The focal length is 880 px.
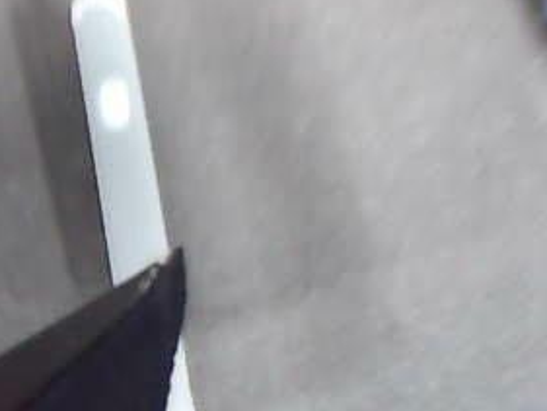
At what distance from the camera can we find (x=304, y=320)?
32.8cm

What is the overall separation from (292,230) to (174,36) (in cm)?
9.1

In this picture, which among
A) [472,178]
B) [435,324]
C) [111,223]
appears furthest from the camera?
[472,178]

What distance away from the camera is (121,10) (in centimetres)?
32.9

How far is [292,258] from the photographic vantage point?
335 mm

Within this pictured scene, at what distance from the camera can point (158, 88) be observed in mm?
346

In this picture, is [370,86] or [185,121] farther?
[370,86]

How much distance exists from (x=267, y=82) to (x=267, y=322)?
9.5 centimetres

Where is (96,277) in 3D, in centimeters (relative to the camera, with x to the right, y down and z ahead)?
(-5.9, 2.4, 31.9)

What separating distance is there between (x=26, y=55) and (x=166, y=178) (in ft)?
0.225

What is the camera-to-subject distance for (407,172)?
14.04 inches

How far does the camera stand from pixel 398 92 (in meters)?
0.368

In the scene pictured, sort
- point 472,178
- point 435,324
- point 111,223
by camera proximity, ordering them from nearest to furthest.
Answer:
point 111,223, point 435,324, point 472,178

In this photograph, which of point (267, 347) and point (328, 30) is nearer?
point (267, 347)

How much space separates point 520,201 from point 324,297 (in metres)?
0.096

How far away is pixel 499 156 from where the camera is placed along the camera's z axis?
36.8cm

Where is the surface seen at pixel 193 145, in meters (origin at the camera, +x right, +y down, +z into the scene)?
(-0.030, -0.023, 0.341)

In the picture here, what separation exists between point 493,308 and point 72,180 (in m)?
0.165

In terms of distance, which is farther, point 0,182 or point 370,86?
point 370,86

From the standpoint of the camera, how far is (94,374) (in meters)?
0.107

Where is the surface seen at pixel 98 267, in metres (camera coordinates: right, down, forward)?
(-0.059, 0.020, 0.320)

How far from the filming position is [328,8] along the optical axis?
374mm

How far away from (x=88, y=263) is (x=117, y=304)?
8.14 inches
